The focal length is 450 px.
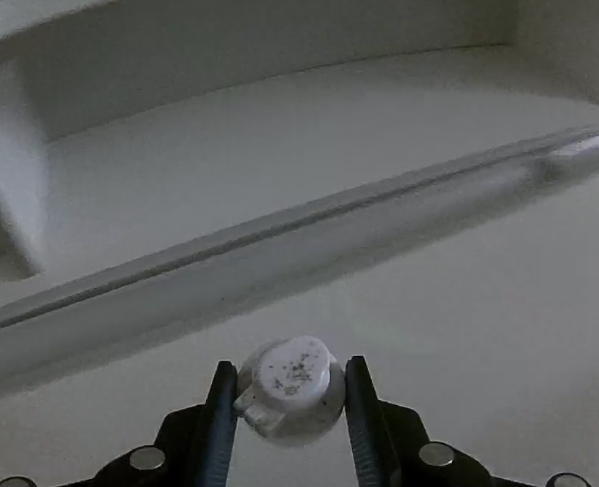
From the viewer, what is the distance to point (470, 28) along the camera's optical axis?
1.302 feet

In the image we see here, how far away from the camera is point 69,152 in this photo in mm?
289

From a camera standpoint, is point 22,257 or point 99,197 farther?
point 99,197

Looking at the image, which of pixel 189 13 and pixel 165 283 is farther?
pixel 189 13

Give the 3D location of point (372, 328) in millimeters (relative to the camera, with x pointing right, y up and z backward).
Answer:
(31, -36, -187)

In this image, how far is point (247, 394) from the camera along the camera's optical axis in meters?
0.107

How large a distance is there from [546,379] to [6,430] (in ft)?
0.765

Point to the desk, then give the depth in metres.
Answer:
(540,372), 0.168 metres

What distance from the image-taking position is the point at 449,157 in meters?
0.271

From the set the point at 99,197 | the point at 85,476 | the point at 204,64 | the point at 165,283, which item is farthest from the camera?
the point at 204,64

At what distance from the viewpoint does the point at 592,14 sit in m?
0.313

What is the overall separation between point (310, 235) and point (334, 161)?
0.211 ft

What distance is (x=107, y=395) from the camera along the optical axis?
166 millimetres

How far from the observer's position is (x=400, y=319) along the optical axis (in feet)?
0.623

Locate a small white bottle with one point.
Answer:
(288,400)

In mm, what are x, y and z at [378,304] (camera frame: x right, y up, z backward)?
(35, -27, -195)

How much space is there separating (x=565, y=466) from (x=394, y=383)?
0.080m

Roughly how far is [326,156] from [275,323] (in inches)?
4.81

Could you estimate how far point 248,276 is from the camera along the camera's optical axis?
20.9 cm
